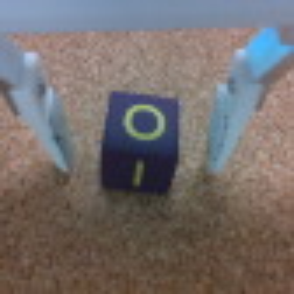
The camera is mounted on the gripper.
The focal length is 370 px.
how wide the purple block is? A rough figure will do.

About 3 centimeters.

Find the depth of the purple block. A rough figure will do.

Around 16 centimeters.

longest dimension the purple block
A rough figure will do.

Roughly 5 centimeters at its longest.

